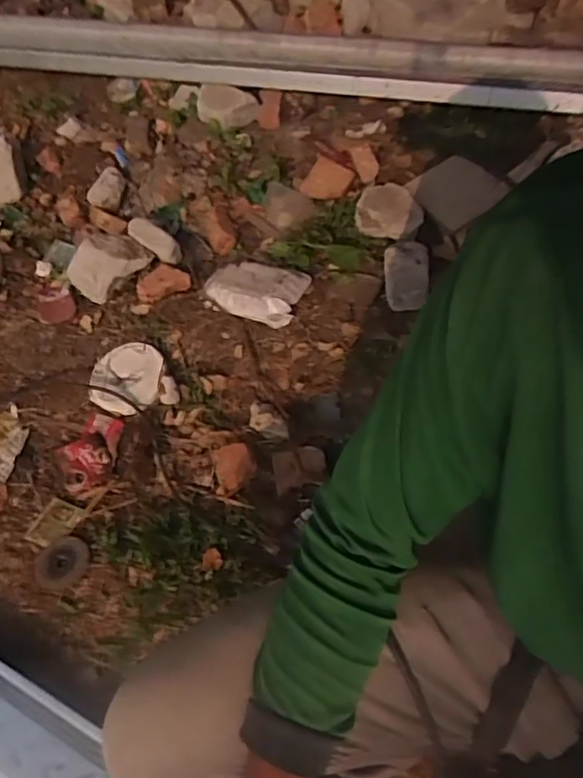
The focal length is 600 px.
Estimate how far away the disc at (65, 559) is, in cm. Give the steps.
Edges: (35, 562), (89, 562)
True size: about 7.8 cm
Size in the image = 89 - 35 = 54 px
Distance from the camera = focal length * true size / size in the image = 600 * 7.8 / 54 = 86.7 cm
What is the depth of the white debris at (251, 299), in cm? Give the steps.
Edges: (212, 275), (296, 303)
True size: about 16.4 cm
Size in the image = sqrt((296 - 212)^2 + (303 - 275)^2) = 89 px
Distance from the camera = focal length * true size / size in the image = 600 * 16.4 / 89 = 110.6 cm
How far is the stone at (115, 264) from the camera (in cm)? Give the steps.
Edges: (75, 288), (131, 238)
True size: about 14.1 cm
Size in the image = sqrt((131 - 75)^2 + (288 - 238)^2) = 75 px
Distance from the camera = focal length * true size / size in the image = 600 * 14.1 / 75 = 112.8 cm
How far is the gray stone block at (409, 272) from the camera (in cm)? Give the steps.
Edges: (405, 241), (405, 311)
True size: about 12.2 cm
Size in the image = 311 - 241 = 70 px
Distance from the camera = focal length * true size / size in the image = 600 * 12.2 / 70 = 104.6 cm
